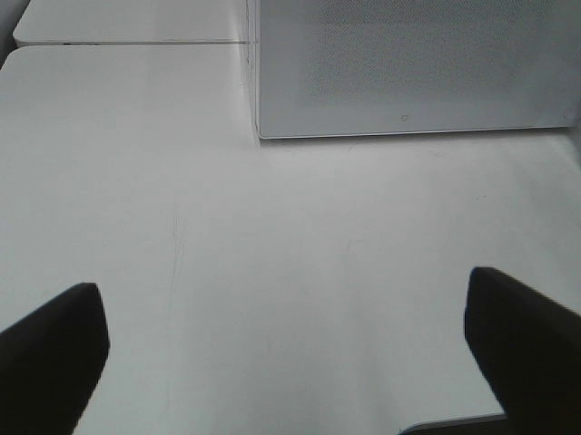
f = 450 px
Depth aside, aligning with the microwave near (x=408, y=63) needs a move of 13 centimetres to the right and 4 centimetres up.
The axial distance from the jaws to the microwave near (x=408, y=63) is 39 centimetres.
